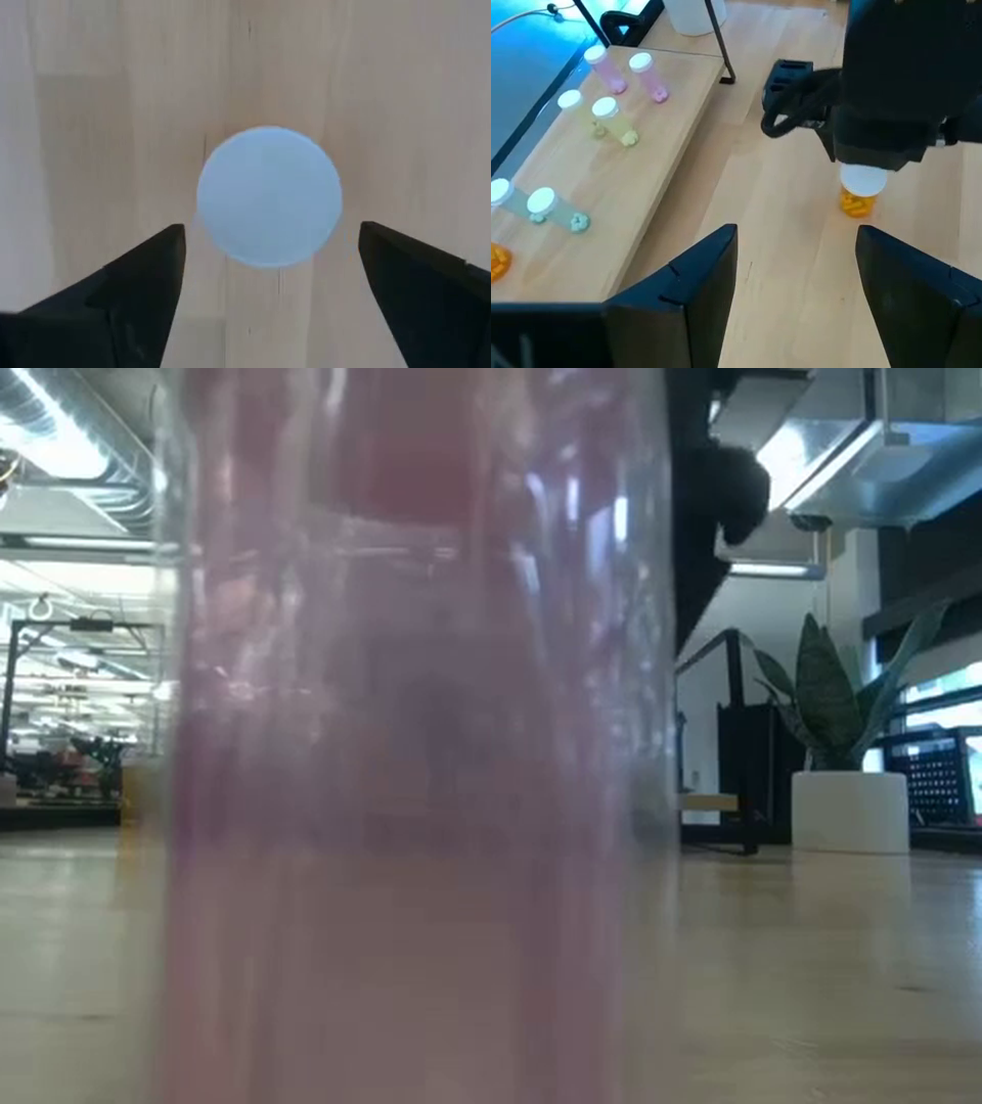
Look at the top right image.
<question>I'd like the distance from the camera to the orange bottle seen at 858,202. In millimeters, please.</question>
<answer>I'd estimate 338 mm.</answer>
<question>Does the surface at 842,32 appear closer to the camera than the surface at 574,113 in this picture? True or false?</question>
<answer>False.</answer>
<question>What distance is the surface at 654,104 from the camera at in millimeters?</question>
<answer>I'd estimate 446 mm.</answer>
<question>i need the depth for the surface at 654,127
In millimeters, please.</question>
<answer>Looks like 426 mm.</answer>
<question>Is the surface at 937,100 further back in the scene than the surface at 536,273? True or false?</question>
<answer>False.</answer>
<question>what is distance between the orange bottle seen at 858,202 and the surface at 654,127
In millimeters, please.</question>
<answer>roughly 262 mm</answer>
<question>Find the distance between the surface at 823,114 and the camera. In millimeters, please.</question>
<answer>Roughly 255 mm from the viewpoint.</answer>
<question>distance the surface at 536,273 and the surface at 654,104
In millimeters, please.</question>
<answer>Just about 238 mm.</answer>
